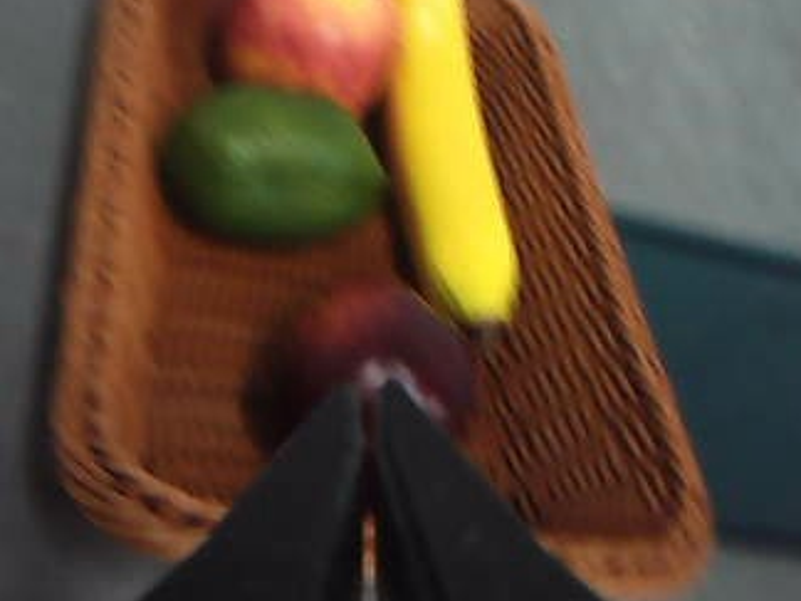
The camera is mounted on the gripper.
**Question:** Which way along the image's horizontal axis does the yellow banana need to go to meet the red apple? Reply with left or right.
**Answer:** Left.

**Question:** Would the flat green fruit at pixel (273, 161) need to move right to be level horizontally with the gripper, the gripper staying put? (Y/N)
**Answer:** Y.

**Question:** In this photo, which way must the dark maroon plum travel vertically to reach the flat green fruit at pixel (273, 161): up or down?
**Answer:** Up.

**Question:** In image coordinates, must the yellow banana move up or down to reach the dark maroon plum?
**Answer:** Down.

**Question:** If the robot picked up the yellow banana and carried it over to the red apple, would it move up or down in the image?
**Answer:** Up.

